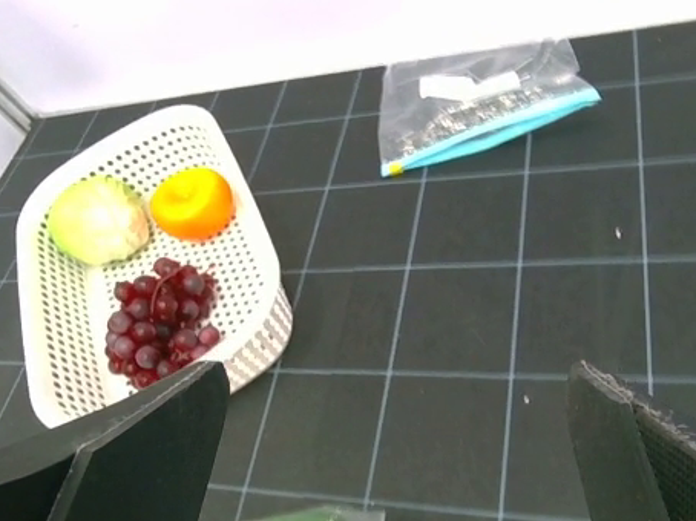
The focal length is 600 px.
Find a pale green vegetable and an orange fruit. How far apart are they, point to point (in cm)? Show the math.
Pale green vegetable: at (97, 221), depth ≈ 61.4 cm
Orange fruit: at (192, 206), depth ≈ 61.5 cm
Offset in the image plane ≈ 10.0 cm
Depth offset = 61.5 − 61.4 = 0.1 cm
Total distance = √(offset in the image plane² + depth offset²) = √(10.0² + 0.1²) = 10.0 cm
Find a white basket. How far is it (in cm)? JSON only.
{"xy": [69, 302], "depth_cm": 61.8}
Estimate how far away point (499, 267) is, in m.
0.539
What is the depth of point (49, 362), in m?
0.538
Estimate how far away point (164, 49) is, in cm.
79.3
